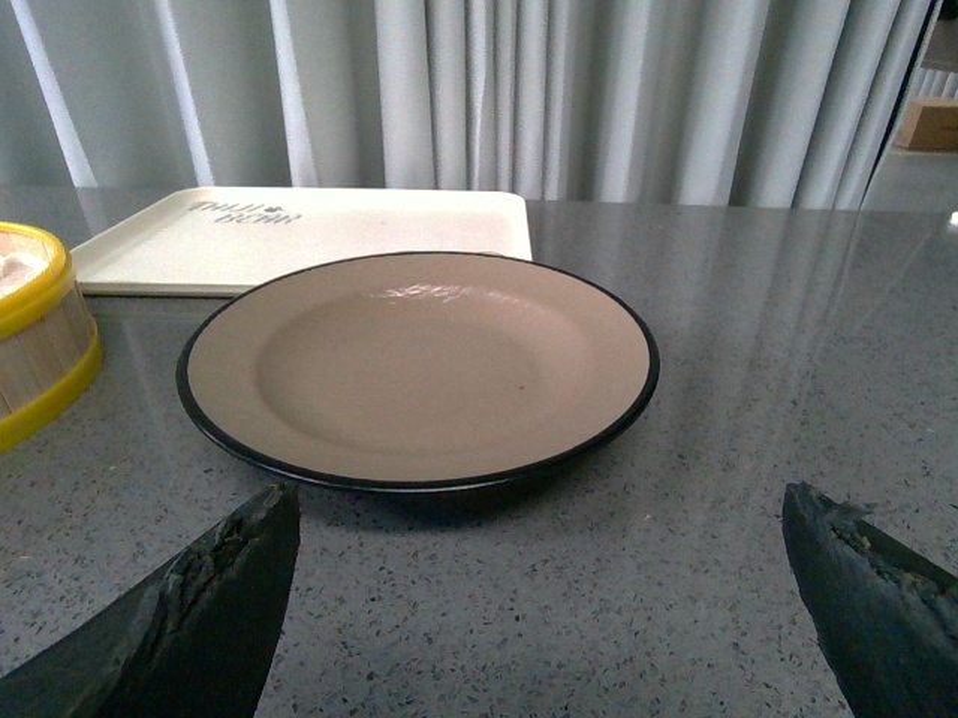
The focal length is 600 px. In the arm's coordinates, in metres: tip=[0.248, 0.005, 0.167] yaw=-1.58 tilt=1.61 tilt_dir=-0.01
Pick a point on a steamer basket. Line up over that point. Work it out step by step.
Steamer basket: pixel (51, 352)
Going straight down, the gripper lands: below the picture
Error right in the picture ≈ -0.234 m
Error up in the picture ≈ 0.196 m
Picture right, in the arm's axes = (cos(yaw), sin(yaw)) = (cos(-1.58), sin(-1.58)) = (-0.009, -1.000)
Picture up, in the arm's axes = (-sin(yaw), cos(yaw)) = (1.000, -0.009)
Move = error right * picture right + error up * picture up = -0.234 * (-0.009, -1.000) + 0.196 * (1.000, -0.009) = (0.198, 0.232) m
New position = tip + move = (0.248, 0.005) + (0.198, 0.232) = (0.446, 0.237) m
Length of the move = sqrt(0.198^2 + 0.232^2) = 0.305 m
Lined up before the move (within 0.02 m)? 0.305 >= 0.02, so no
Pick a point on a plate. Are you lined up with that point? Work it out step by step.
Plate: pixel (421, 370)
Going straight down, the gripper lands: below the picture
Error right in the picture ≈ -0.043 m
Error up in the picture ≈ 0.207 m
Picture right, in the arm's axes = (cos(yaw), sin(yaw)) = (cos(-1.58), sin(-1.58)) = (-0.009, -1.000)
Picture up, in the arm's axes = (-sin(yaw), cos(yaw)) = (1.000, -0.009)
Move = error right * picture right + error up * picture up = -0.043 * (-0.009, -1.000) + 0.207 * (1.000, -0.009) = (0.207, 0.041) m
New position = tip + move = (0.248, 0.005) + (0.207, 0.041) = (0.455, 0.046) m
Length of the move = sqrt(0.207^2 + 0.041^2) = 0.211 m
Lined up (within 0.02 m)? 0.211 >= 0.02, so no
